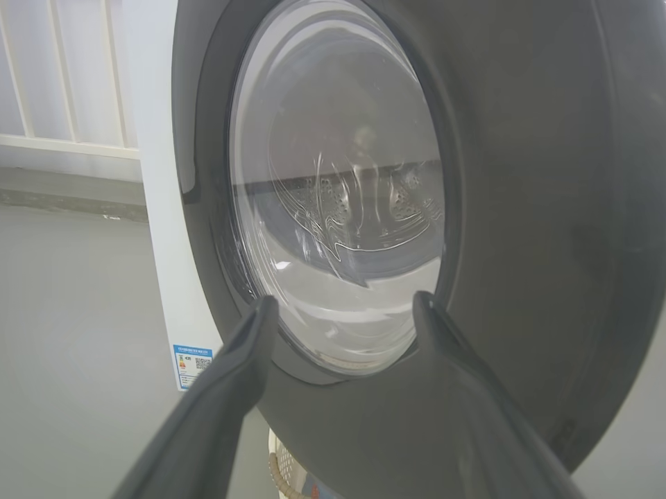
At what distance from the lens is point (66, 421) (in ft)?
1.943

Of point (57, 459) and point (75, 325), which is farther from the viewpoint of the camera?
point (75, 325)

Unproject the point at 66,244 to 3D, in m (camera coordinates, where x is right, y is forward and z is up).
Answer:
(-0.880, 1.165, 0.013)

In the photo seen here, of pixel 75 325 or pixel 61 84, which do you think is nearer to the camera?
pixel 75 325

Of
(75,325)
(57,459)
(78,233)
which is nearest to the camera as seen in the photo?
(57,459)

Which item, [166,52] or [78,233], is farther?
[78,233]

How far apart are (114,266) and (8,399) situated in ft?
1.653

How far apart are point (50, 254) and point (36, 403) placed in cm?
64.5

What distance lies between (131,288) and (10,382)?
1.164 ft

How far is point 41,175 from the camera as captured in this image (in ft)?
5.007

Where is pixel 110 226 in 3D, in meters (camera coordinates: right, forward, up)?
(-0.825, 1.316, 0.081)

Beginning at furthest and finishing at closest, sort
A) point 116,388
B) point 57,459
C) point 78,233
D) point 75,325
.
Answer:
1. point 78,233
2. point 75,325
3. point 116,388
4. point 57,459

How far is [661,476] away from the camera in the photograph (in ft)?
1.849

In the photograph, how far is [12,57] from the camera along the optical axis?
4.189ft

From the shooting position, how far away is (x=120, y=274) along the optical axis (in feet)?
3.373

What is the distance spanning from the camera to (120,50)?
120.1 centimetres

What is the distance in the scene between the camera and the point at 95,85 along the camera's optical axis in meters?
1.318

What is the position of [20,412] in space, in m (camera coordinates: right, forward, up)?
(-0.553, 0.599, -0.288)

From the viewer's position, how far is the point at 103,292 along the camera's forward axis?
945 millimetres

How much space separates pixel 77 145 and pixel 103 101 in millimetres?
220

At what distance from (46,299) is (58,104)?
87.3cm

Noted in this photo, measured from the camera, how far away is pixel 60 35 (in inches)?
48.96

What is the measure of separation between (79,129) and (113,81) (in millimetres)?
255
